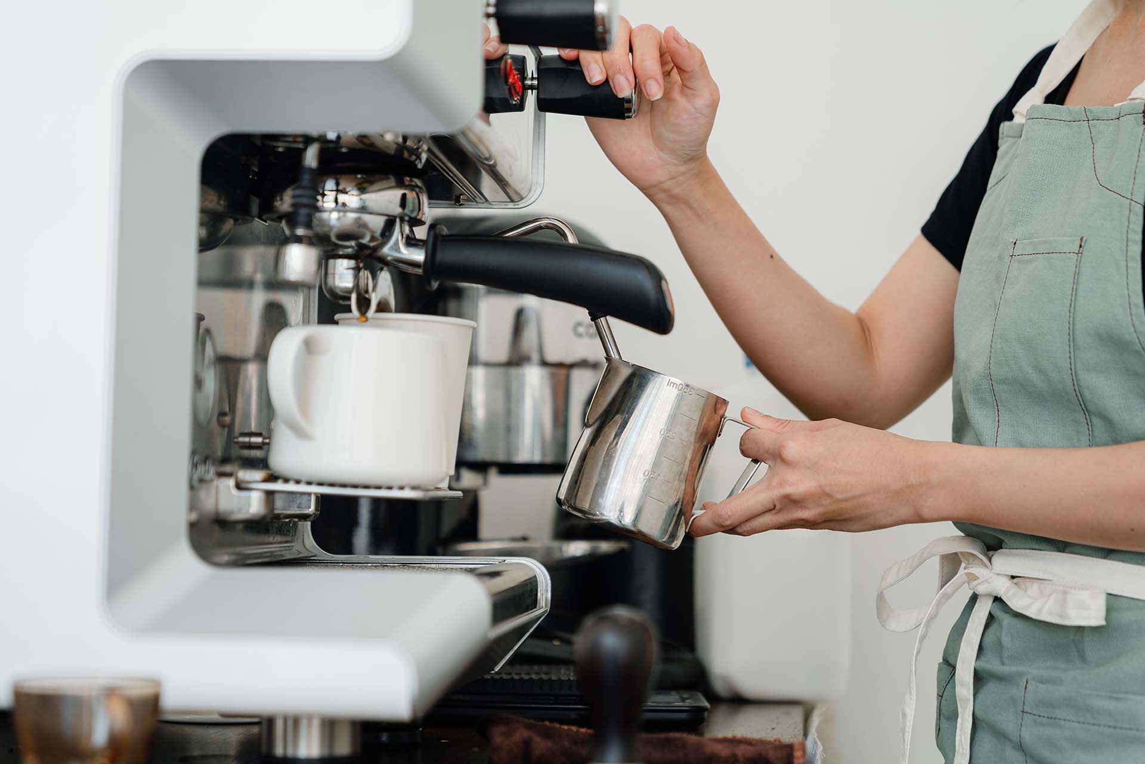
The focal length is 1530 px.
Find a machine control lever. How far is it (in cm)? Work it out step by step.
Position in the image: (553, 89)
Edge pixels: (486, 78), (639, 104)
Size in the image = √((639 - 486)² + (104 - 78)²) = 155 px
Actual size ≈ 10.0 cm
Depth = focal length · actual size / size in the image = 1530 · 10.0 / 155 = 98.7 cm
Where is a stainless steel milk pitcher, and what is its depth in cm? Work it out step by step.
Position in the image: (644, 452)
Edge pixels: (625, 533), (662, 375)
Size in the image = √((662 - 625)² + (533 - 375)²) = 162 px
Actual size ≈ 10.1 cm
Depth = focal length · actual size / size in the image = 1530 · 10.1 / 162 = 95.4 cm
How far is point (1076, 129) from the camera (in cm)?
108.3
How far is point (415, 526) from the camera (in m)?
1.445
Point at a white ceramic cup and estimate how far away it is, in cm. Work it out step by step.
Position in the image: (358, 407)
Edge pixels: (267, 375), (445, 439)
Size in the image = √((445 - 267)² + (439 - 375)²) = 189 px
Actual size ≈ 10.1 cm
Depth = focal length · actual size / size in the image = 1530 · 10.1 / 189 = 81.8 cm
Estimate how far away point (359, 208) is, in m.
0.845
